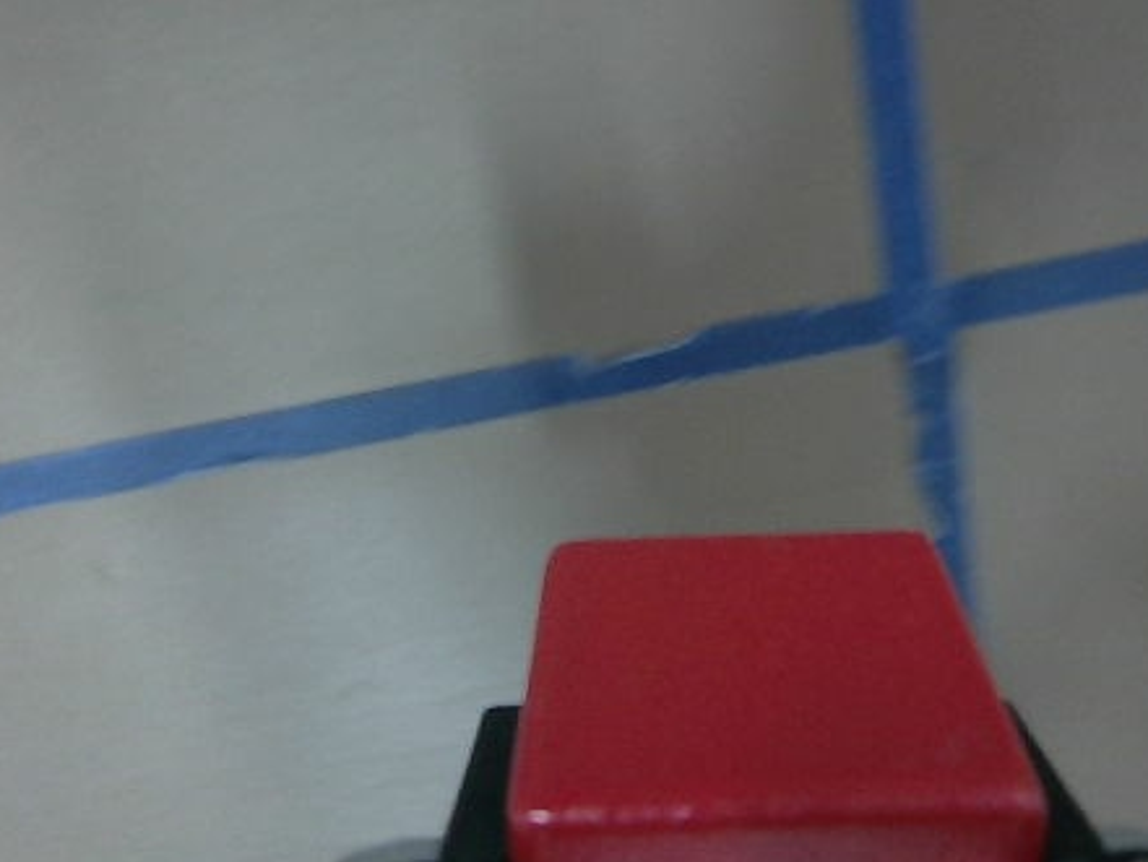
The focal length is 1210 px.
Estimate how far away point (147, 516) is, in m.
0.231
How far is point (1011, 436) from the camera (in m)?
0.232
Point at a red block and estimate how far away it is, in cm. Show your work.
Location: (774, 761)
Edge pixels: (519, 744), (1019, 744)
Size in the image = 1019 - 519 = 500 px
True size ≈ 4.9 cm
Depth = focal length * true size / size in the image = 1210 * 4.9 / 500 = 11.9 cm
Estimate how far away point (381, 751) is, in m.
0.247
